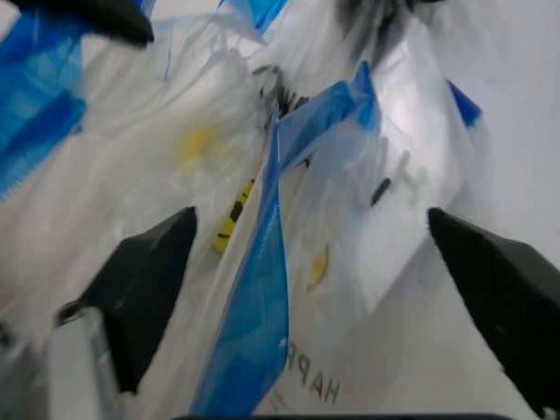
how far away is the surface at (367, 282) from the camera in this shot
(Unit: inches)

8.7in

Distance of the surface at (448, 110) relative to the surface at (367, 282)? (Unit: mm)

128mm

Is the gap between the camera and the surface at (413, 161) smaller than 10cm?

no

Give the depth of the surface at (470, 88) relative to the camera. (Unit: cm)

28.7cm

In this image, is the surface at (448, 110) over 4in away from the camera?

yes

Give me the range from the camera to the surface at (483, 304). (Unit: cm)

9.5cm

